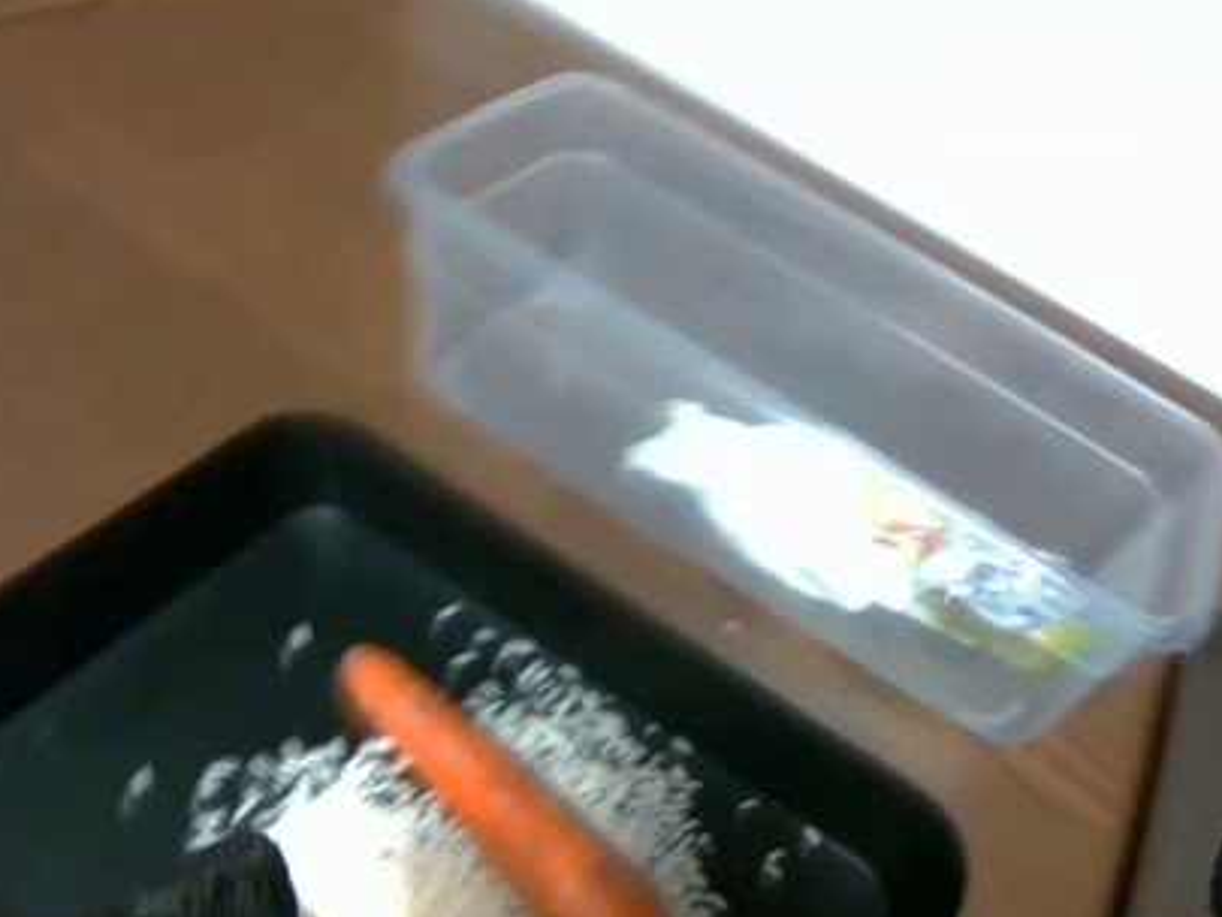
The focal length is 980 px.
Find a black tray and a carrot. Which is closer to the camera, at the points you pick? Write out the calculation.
Black tray: at (104, 671), depth ~ 29.1 cm
Carrot: at (592, 903), depth ~ 26.3 cm
Compare the depths: 26.3 < 29.1
Closer: carrot
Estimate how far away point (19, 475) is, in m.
0.33
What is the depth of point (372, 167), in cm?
48.7
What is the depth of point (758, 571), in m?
0.38
